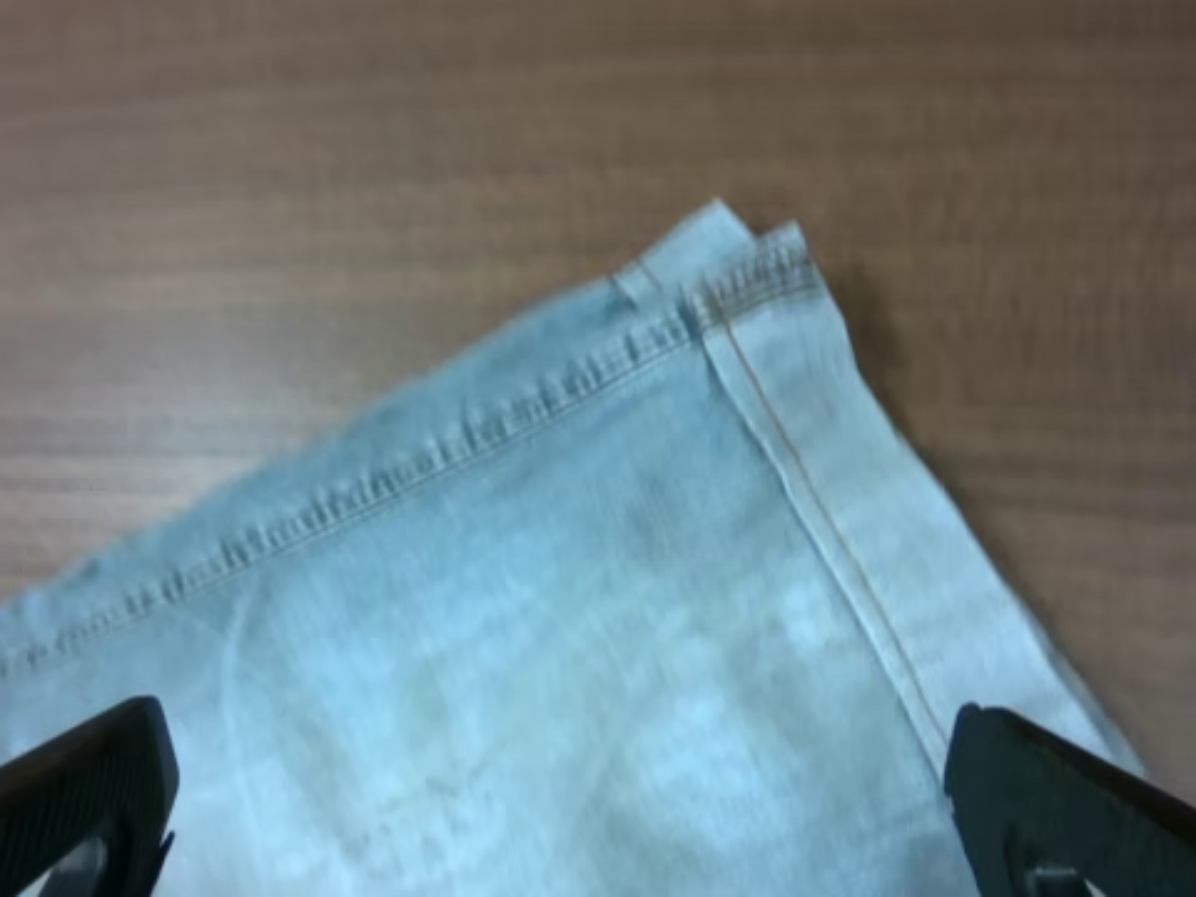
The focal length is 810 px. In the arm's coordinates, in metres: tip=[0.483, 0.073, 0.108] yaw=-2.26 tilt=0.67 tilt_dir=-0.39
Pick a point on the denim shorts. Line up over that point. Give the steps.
Denim shorts: pixel (566, 644)
Where the gripper would land: (682, 677)
Gap right in the picture ≈ -0.031 m
Gap up in the picture ≈ 0.008 m
Picture right, in the arm's axes = (cos(yaw), sin(yaw)) = (cos(-2.26), sin(-2.26)) = (-0.636, -0.772)
Picture up, in the arm's axes = (-sin(yaw), cos(yaw)) = (0.772, -0.636)
Move = gap right × picture right + gap up × picture up = -0.031 × (-0.636, -0.772) + 0.008 × (0.772, -0.636) = (0.026, 0.019) m
Goal = tip + move = (0.483, 0.073) + (0.026, 0.019) = (0.509, 0.092) m
Length of the move = √(0.026² + 0.019²) = 0.032 m
Lined up already (within 0.02 m)? 0.032 ≥ 0.02, so no
